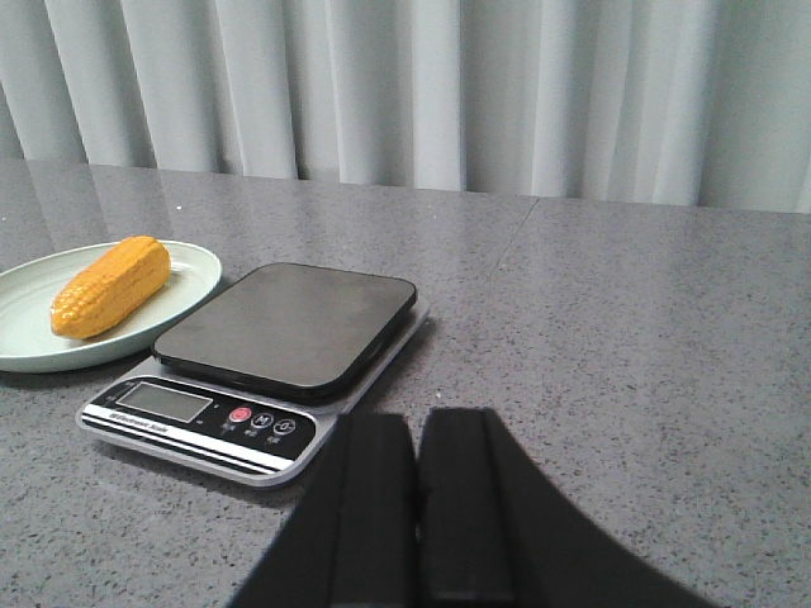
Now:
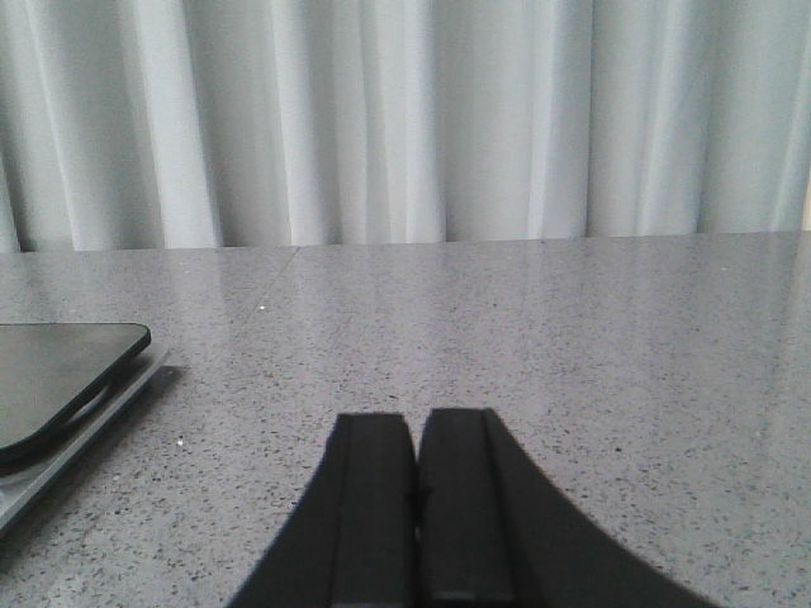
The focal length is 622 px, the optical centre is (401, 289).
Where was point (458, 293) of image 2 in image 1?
[706, 275]
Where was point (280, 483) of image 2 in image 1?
hidden
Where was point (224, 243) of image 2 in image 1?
[467, 186]
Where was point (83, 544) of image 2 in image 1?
hidden
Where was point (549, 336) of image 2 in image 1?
[808, 344]
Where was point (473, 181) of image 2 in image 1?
[741, 143]
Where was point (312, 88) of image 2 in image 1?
[575, 37]
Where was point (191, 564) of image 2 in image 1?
hidden
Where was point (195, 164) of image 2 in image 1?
[451, 110]
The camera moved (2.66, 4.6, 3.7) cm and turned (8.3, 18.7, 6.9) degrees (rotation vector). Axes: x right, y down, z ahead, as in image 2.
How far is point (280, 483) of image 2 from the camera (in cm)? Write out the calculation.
Match in image 1: hidden, so can't triangulate
Estimated depth ≈ 29.6 cm
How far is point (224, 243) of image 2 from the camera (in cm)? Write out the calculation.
Match in image 1: (467, 186)
Lens distortion: small
Without the rotation = (467, 186) rotated by (-8.3, -18.7, -6.9) degrees = (254, 282)
Disparity in y = 282 − 243 = 39 px
Pixels from centre = 282 − 289 = -7 px
Depth = (focal length × move down − pixels from centre × move ahead) / disparity = (622 × 4.6 − (-7) × 3.7) / 39 = (2861.2 − (-25.9)) / 39 = 2887.1 / 39 = 74.0 cm
